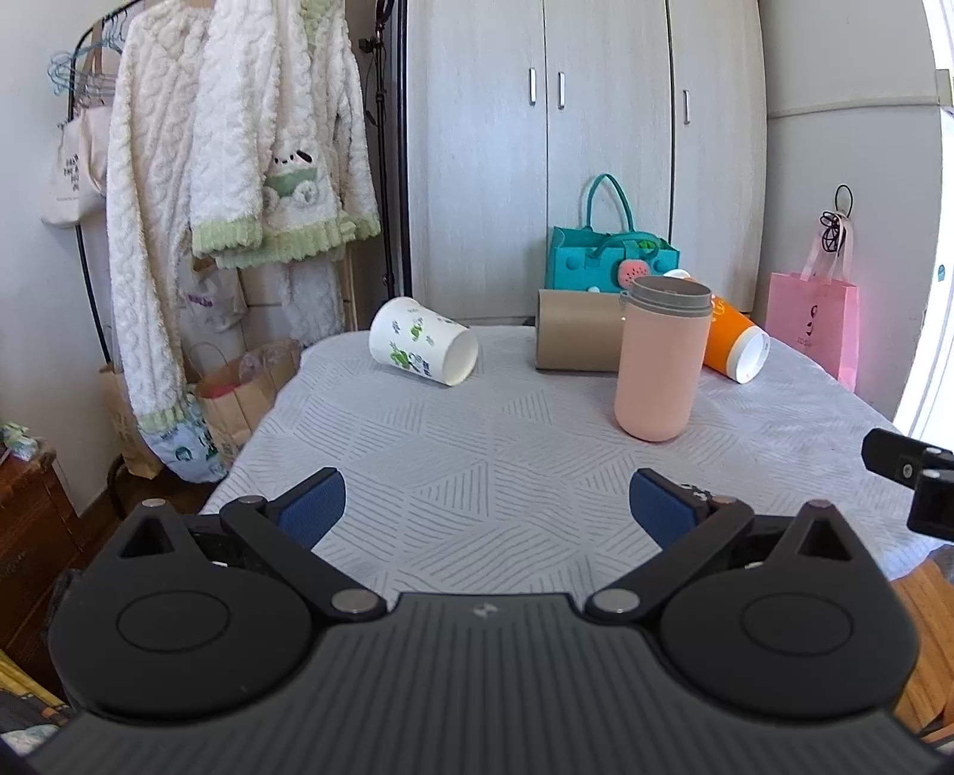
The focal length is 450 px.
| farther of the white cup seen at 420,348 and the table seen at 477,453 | the white cup |
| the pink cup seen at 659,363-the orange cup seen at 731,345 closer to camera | the pink cup |
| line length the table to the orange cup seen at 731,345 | 10.8 inches |
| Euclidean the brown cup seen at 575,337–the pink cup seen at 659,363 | 4.6 inches |
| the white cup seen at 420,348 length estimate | 4.0 inches |
